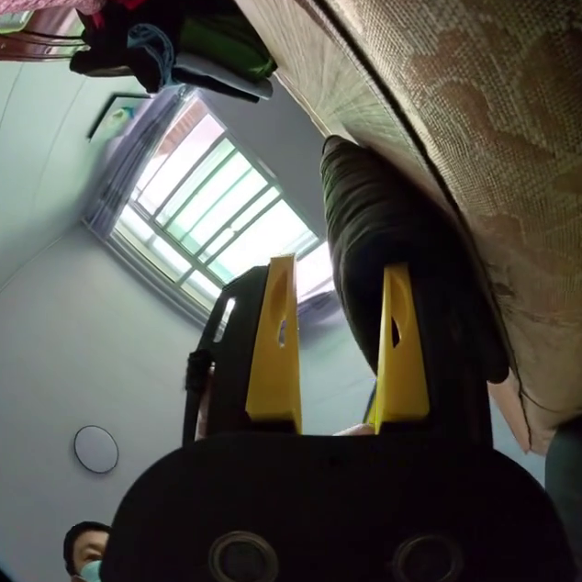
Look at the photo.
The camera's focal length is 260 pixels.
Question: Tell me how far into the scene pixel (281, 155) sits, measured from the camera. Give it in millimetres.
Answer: 2058

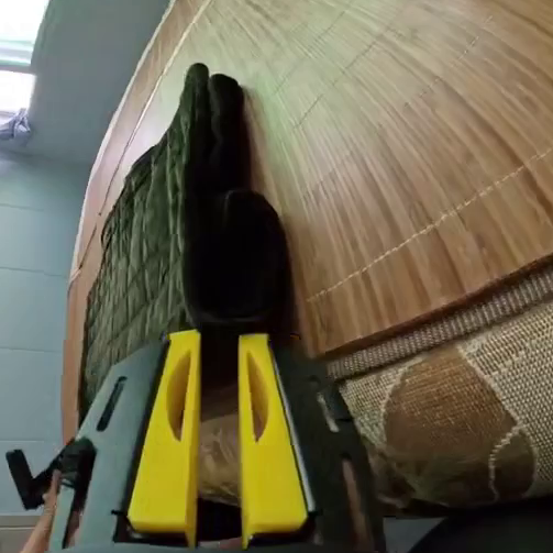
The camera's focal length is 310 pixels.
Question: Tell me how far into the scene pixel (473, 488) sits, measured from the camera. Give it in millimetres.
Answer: 95

